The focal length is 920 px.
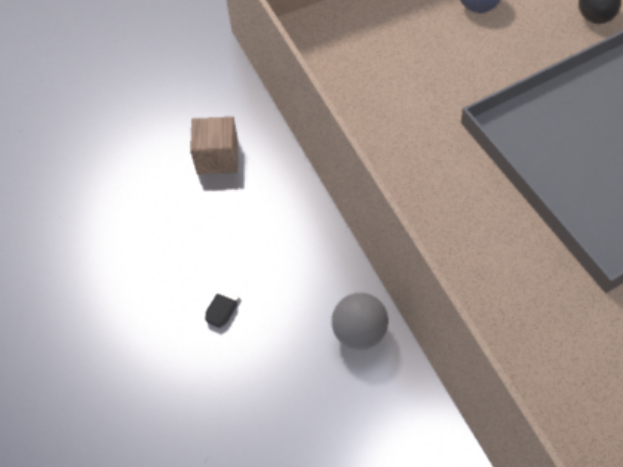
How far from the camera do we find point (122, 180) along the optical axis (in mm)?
773

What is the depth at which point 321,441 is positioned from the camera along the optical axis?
0.645 m

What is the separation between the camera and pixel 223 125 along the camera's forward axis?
2.475ft

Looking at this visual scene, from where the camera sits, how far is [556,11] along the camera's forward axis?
0.849 metres

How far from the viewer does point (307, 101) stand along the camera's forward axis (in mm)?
695

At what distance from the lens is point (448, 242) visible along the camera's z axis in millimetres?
720

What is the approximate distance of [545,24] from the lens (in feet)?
2.756

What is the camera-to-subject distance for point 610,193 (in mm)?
732
